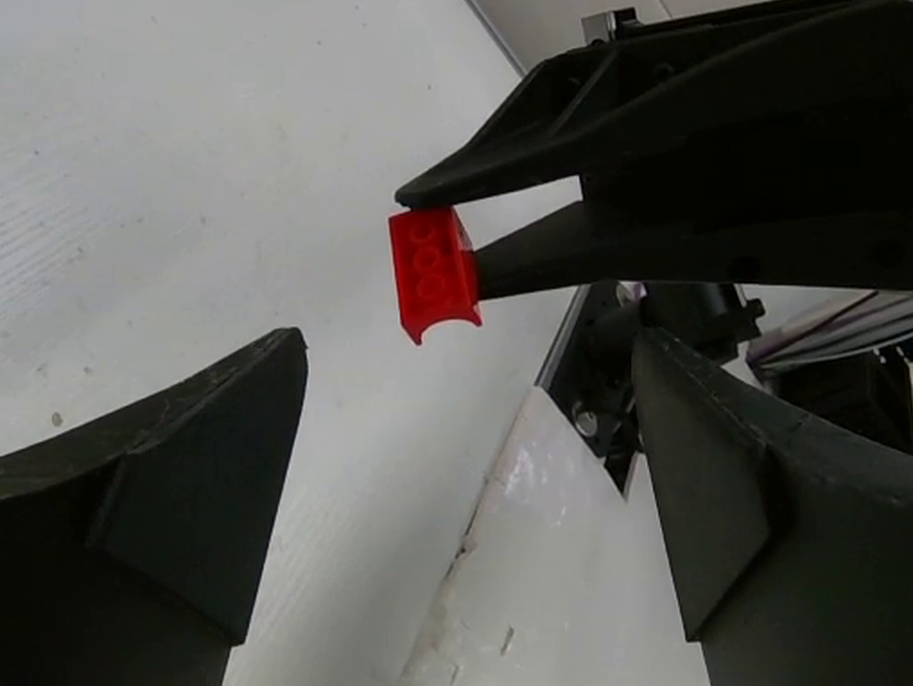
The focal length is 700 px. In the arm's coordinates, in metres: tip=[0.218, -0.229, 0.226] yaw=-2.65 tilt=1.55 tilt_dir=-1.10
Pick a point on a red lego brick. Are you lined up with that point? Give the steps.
Red lego brick: pixel (436, 277)
Spot straight below the gripper: (82, 547)
Gap right in the picture ≈ -0.007 m (as if seen from straight overhead; perspective puts the point's pixel right of the landing spot)
Gap up in the picture ≈ 0.014 m
Picture right, in the arm's axes = (cos(yaw), sin(yaw)) = (cos(-2.65), sin(-2.65)) = (-0.882, -0.472)
Picture up, in the arm's axes = (-sin(yaw), cos(yaw)) = (0.472, -0.882)
Move = gap right * picture right + gap up * picture up = -0.007 * (-0.882, -0.472) + 0.014 * (0.472, -0.882) = (0.013, -0.009) m
New position = tip + move = (0.218, -0.229) + (0.013, -0.009) = (0.231, -0.238) m
Distance to move = sqrt(0.013^2 + (-0.009)^2) = 0.016 m
Lined up (within 0.02 m)? 0.016 < 0.02, so yes
